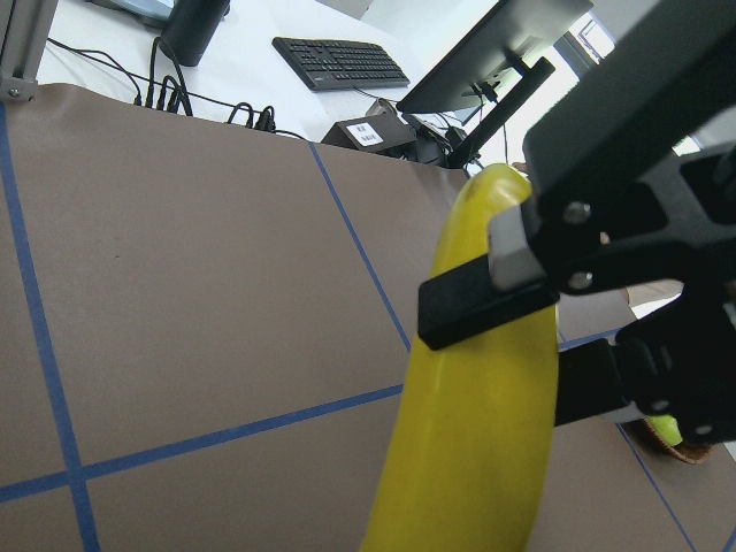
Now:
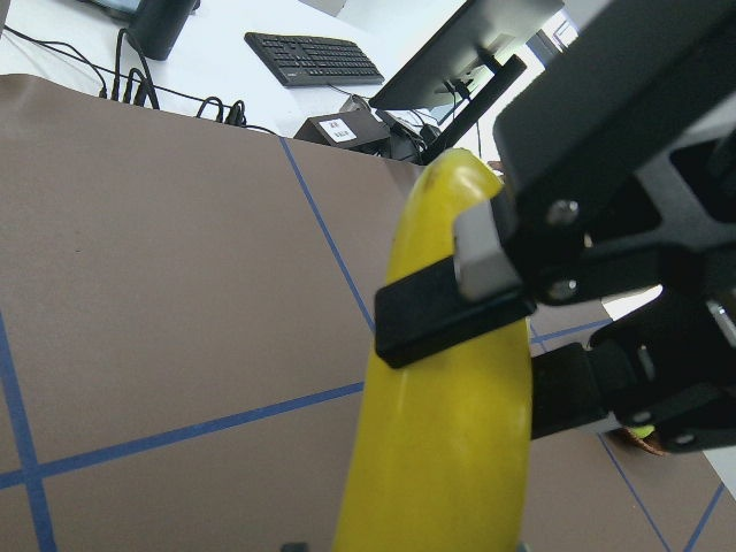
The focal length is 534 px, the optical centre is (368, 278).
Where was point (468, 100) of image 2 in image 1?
[495, 103]
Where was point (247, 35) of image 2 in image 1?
[275, 39]
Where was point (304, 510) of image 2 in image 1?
[336, 514]
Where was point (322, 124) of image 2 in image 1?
[349, 128]
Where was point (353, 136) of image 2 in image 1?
[380, 139]
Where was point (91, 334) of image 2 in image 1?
[130, 338]
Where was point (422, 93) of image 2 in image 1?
[449, 96]
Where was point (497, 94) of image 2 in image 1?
[524, 97]
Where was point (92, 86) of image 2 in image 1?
[128, 94]
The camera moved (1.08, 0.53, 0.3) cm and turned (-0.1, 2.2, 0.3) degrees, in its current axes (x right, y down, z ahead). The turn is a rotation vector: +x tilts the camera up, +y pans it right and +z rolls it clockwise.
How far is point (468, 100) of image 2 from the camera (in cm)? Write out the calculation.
In image 1: (495, 103)
Lens distortion: small
Corrected for the turn = (495, 103) rotated by (0.1, -2.2, -0.3) degrees = (473, 103)
Disparity in x = 473 - 468 = 5 px, too small to triangulate
Estimated depth ≈ 120.4 cm
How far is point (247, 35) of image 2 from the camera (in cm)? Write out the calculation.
In image 1: (275, 39)
Lens distortion: small
Corrected for the turn = (275, 39) rotated by (0.1, -2.2, -0.3) degrees = (252, 37)
Disparity in x = 252 - 247 = 5 px, too small to triangulate
Estimated depth ≈ 112.5 cm
